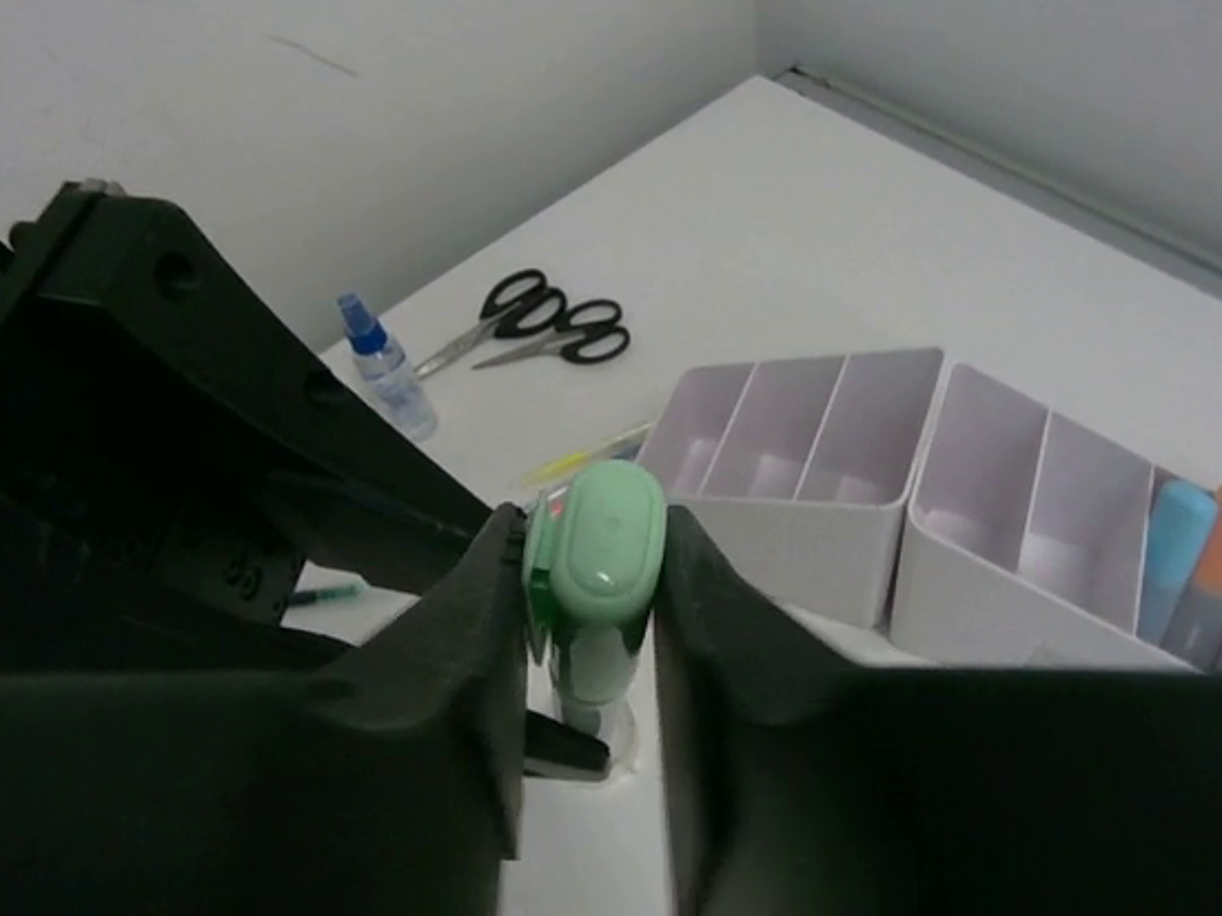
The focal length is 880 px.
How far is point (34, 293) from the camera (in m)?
0.121
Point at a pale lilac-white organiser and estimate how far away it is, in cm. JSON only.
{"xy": [837, 473], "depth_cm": 43.4}
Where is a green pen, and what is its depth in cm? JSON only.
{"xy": [595, 548], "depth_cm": 11.3}
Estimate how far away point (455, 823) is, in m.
0.070
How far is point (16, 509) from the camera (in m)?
0.109
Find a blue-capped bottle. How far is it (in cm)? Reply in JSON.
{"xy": [382, 362], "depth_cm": 54.8}
